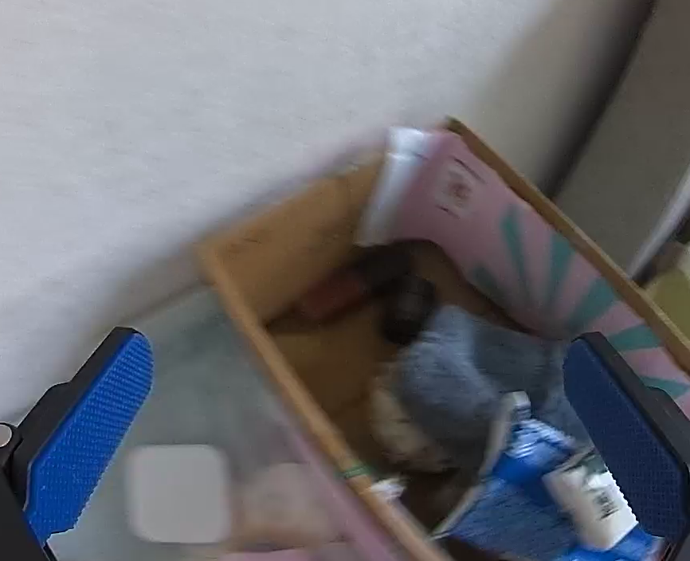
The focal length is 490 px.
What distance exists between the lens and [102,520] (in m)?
0.188

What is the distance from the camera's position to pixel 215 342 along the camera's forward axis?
0.789ft

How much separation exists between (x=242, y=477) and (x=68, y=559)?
99 mm

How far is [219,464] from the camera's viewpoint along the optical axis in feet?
0.659

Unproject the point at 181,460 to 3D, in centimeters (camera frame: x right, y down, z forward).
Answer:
(-7.2, 8.2, 20.0)

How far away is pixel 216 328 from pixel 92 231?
0.084m

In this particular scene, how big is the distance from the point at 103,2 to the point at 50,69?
2.7 centimetres

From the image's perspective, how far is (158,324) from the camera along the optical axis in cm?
24.1

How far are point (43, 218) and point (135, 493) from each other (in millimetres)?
123

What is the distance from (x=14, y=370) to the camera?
0.221 metres

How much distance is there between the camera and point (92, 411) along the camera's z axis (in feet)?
0.280

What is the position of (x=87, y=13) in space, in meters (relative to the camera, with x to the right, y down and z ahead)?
(-0.076, -0.074, 0.112)

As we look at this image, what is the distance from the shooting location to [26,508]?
0.060 meters

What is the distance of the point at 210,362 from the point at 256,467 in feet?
0.187

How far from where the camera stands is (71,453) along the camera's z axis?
76mm

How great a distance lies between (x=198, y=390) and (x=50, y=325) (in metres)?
0.085

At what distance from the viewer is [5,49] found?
4.23 inches

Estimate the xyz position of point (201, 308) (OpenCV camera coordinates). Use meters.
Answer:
(-0.074, 0.016, 0.245)
